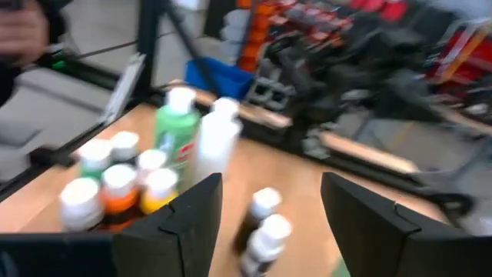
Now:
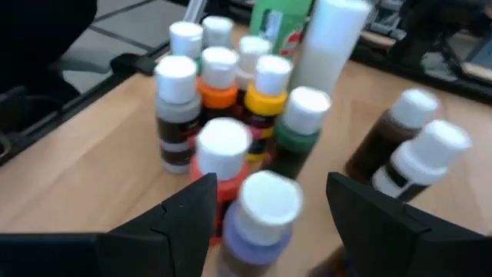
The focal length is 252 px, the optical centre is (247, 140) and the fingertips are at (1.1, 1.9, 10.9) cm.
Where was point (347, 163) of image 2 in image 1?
[232, 241]
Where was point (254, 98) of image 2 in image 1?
[148, 202]
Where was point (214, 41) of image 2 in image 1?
[121, 155]
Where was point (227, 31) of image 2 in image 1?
[133, 145]
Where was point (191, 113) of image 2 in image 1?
[93, 222]
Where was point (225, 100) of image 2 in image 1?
[125, 205]
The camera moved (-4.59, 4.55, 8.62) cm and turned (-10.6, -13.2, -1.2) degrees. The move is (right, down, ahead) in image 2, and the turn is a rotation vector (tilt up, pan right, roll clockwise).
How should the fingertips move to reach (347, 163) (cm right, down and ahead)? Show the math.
Match in image 1: (232, 241)
Lens distortion: small
With the camera's turn undone = (232, 241) rotated by (10.6, 13.2, 1.2) degrees = (288, 191)
Shift in x = 288 - 347 = -59 px
Pixels from centre = 288 - 247 = 41 px
Depth = (focal length * move right - pixels from centre * move ahead) / shift = (252 * (-4.59) - 41 * 8.62) / (-59) = (-1156.68 - 353.42) / (-59) = -1510.1 / (-59) = 25.6 cm
Right of the camera = (x - centre x) * depth / focal length = (347 - 247) * 25.6 / 252 = 10.2 cm
Down from the camera = (y - centre y) * depth / focal length = (163 - 140) * 25.6 / 252 = 2.3 cm
From the fingertips = (right, down, depth) - fingertips = (10.2, 2.3, 25.6) - (1.1, 1.9, 10.9) = (9.1, 0.4, 14.7) cm
If I closed now, would that point be between the fingertips? no
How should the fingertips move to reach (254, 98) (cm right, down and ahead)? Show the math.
Match in image 1: (148, 202)
Lens distortion: small
With the camera's turn undone = (148, 202) rotated by (10.6, 13.2, 1.2) degrees = (212, 151)
Shift in y = 151 - 98 = 53 px
Pixels from centre = 151 - 140 = 11 px
Depth = (focal length * move down - pixels from centre * move ahead) / shift = (252 * 4.55 - 11 * 8.62) / 53 = (1146.6 - 94.82) / 53 = 1051.78 / 53 = 19.8 cm
Right of the camera = (x - centre x) * depth / focal length = (254 - 247) * 19.8 / 252 = 0.5 cm
Down from the camera = (y - centre y) * depth / focal length = (98 - 140) * 19.8 / 252 = -3.3 cm
From the fingertips = (right, down, depth) - fingertips = (0.5, -3.3, 19.8) - (1.1, 1.9, 10.9) = (-0.6, -5.2, 8.9) cm
If I closed now, would that point be between the fingertips? no
